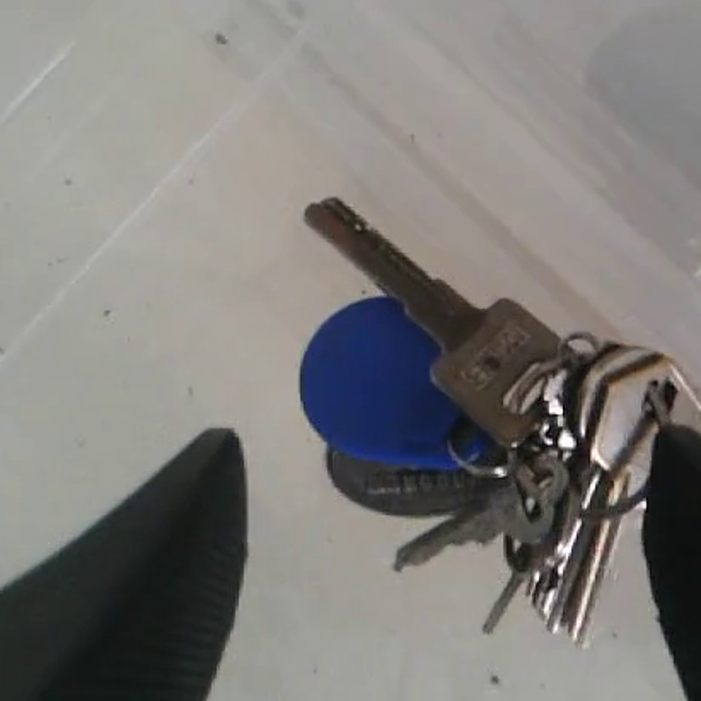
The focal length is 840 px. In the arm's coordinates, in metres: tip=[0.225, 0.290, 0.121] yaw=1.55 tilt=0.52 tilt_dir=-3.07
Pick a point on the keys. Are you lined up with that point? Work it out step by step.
Keys: pixel (500, 365)
Where the gripper would land: (456, 469)
Gap right in the image ≈ 0.008 m
Gap up in the image ≈ 0.018 m
Image right, in the arm's axes = (cos(yaw), sin(yaw)) = (cos(1.55), sin(1.55)) = (0.021, 1.000)
Image up, in the arm's axes = (-sin(yaw), cos(yaw)) = (-1.000, 0.021)
Move = gap right × image right + gap up × image up = 0.008 × (0.021, 1.000) + 0.018 × (-1.000, 0.021) = (-0.018, 0.008) m
New position = tip + move = (0.225, 0.290) + (-0.018, 0.008) = (0.207, 0.298) m
Length of the move = √((-0.018)² + 0.008²) = 0.01970 m
Lined up (within 0.02 m)? 0.01970 < 0.02, so yes
